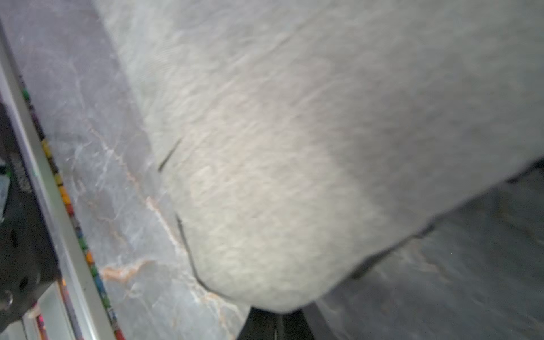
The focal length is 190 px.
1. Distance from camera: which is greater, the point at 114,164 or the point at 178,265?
The point at 114,164.
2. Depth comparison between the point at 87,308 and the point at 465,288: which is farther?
The point at 87,308.
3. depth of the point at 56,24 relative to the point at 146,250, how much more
0.064 m.
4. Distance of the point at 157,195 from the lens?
0.123 m.
